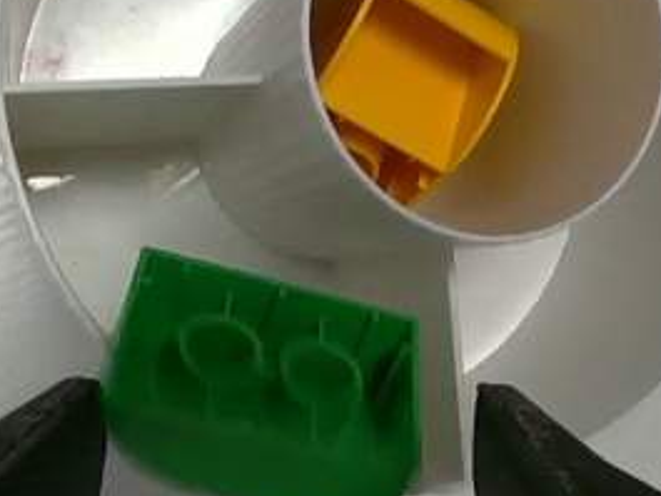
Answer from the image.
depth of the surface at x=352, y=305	5.9 inches
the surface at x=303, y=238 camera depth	8.2 inches
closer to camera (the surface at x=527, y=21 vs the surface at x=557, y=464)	The surface at x=557, y=464
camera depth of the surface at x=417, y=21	7.4 inches
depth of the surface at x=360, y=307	5.9 inches
